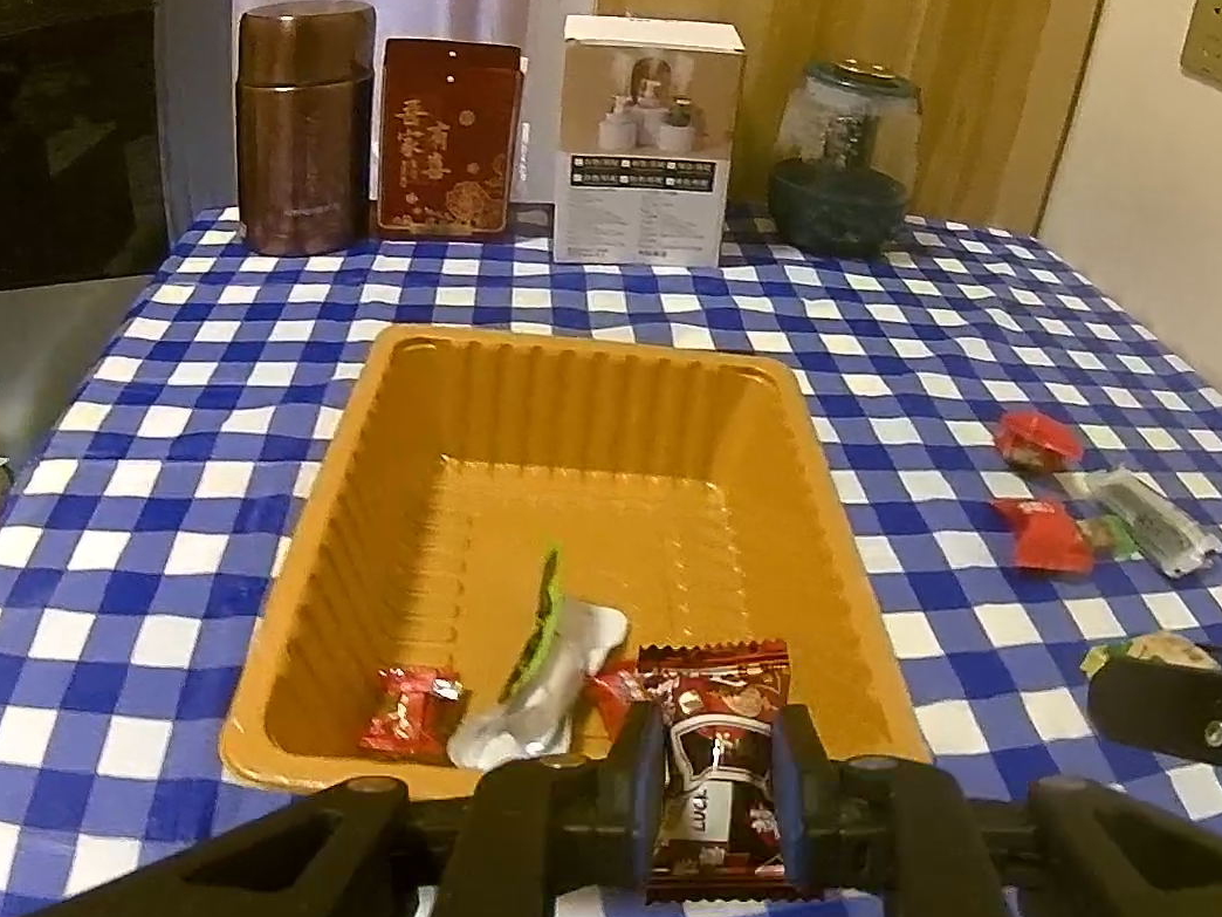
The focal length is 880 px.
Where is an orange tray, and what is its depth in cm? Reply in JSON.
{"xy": [581, 380], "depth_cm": 43.7}
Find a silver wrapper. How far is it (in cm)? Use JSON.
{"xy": [540, 696], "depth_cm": 30.5}
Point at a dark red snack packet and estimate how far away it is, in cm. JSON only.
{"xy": [715, 784], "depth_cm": 14.1}
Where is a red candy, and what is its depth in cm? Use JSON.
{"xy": [405, 710], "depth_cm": 29.3}
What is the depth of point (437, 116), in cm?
59.4
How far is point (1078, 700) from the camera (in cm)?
37.1
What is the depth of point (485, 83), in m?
0.587
